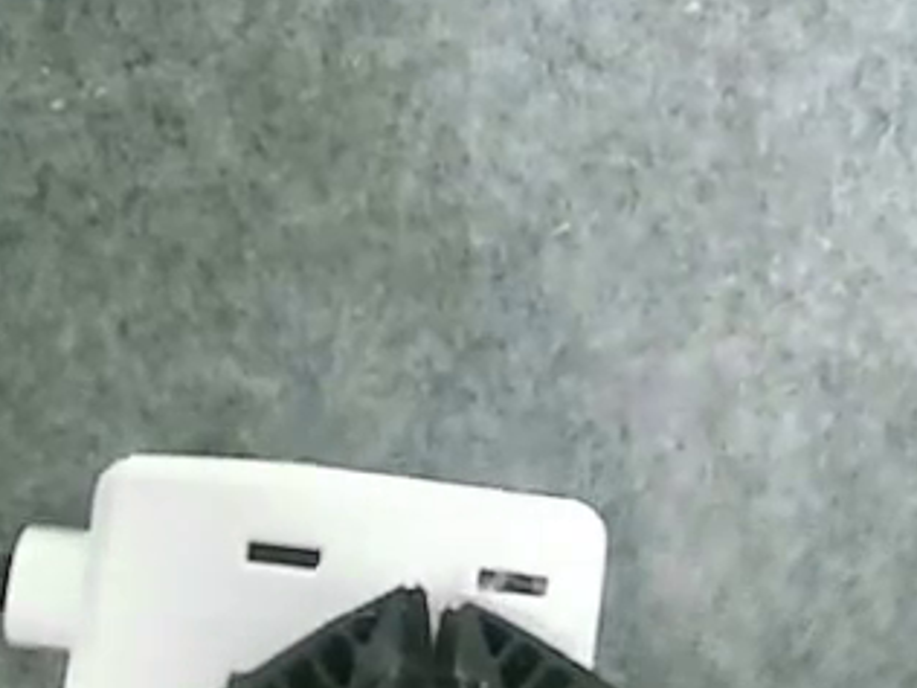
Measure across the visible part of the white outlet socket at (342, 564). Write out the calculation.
True size ≈ 6.2 cm
Edges: (3, 630), (599, 515)
Apparent size = √((599 − 3)² + (630 − 515)²) = 607 px
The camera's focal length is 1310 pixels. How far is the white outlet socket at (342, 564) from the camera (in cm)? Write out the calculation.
Distance = focal length × true size / apparent size = 1310 × 6.2 / 607 = 13.4 cm
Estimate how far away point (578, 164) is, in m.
0.152
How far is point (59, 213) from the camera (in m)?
0.143
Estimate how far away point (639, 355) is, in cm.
15.1
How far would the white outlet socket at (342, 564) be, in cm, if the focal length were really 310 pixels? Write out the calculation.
Distance = focal length × true size / apparent size = 310 × 6.2 / 607 = 3.2 cm
